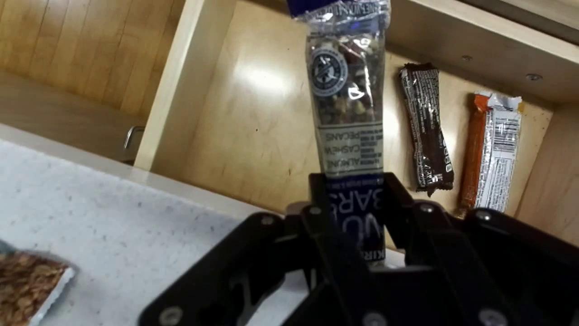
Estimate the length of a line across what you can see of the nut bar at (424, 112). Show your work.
Actual size ≈ 12.1 cm
Edge pixels: (418, 64), (436, 189)
Size in pixels = √((436 − 418)² + (189 − 64)²) = 126 px
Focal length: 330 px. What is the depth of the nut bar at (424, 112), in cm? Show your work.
Depth = focal length × actual size / size in pixels = 330 × 12.1 / 126 = 31.7 cm
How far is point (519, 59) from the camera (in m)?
0.272
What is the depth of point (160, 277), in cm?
18.3
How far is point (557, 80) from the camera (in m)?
0.288
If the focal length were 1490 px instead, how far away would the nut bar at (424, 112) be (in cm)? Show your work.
Depth = focal length × actual size / size in pixels = 1490 × 12.1 / 126 = 143.1 cm
